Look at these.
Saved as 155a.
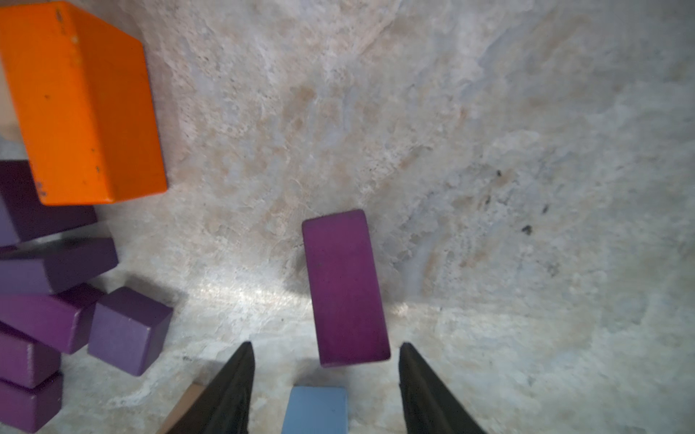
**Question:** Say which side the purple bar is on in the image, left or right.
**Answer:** Left

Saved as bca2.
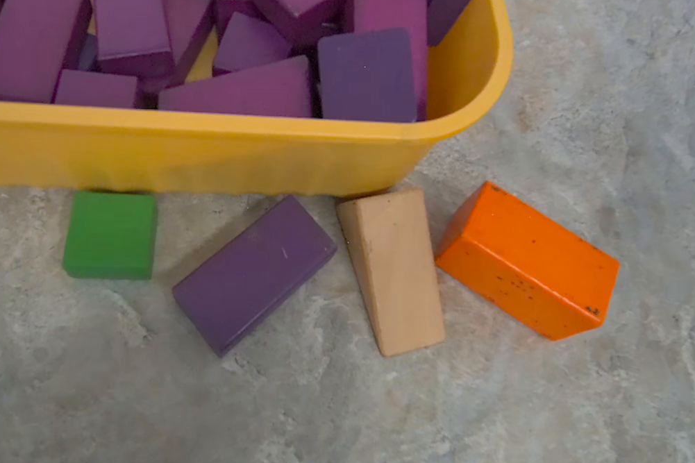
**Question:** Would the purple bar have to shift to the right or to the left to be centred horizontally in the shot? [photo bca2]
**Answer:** Right

